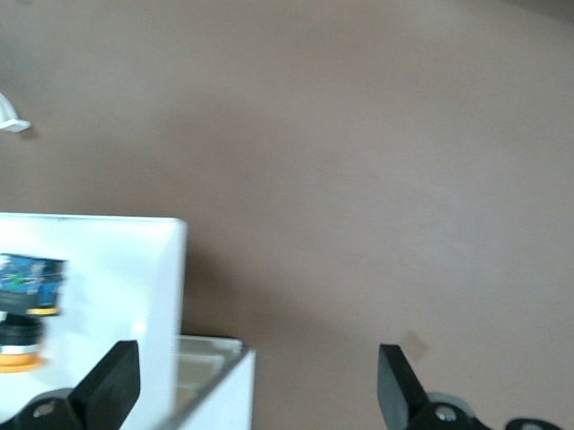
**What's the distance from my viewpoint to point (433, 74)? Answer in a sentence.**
Judging by eye, point (433, 74) is 483 millimetres from the camera.

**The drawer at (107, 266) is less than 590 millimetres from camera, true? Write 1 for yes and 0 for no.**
1

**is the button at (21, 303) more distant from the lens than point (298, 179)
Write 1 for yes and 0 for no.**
0

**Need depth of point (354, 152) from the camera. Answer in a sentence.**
The distance between the camera and point (354, 152) comes out to 491 millimetres.

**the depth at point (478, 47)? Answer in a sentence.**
The z-distance from the camera to point (478, 47) is 477 millimetres.

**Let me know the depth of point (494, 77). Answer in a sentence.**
From the viewpoint of this photo, point (494, 77) is 473 millimetres away.

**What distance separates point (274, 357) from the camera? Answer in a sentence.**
The distance between the camera and point (274, 357) comes out to 489 millimetres.

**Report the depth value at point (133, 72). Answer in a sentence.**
The z-distance from the camera to point (133, 72) is 537 millimetres.

